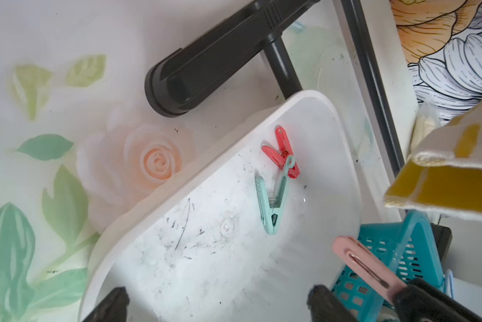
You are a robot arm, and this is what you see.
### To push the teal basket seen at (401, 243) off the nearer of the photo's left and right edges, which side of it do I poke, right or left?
left

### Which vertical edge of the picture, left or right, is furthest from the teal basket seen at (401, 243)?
left

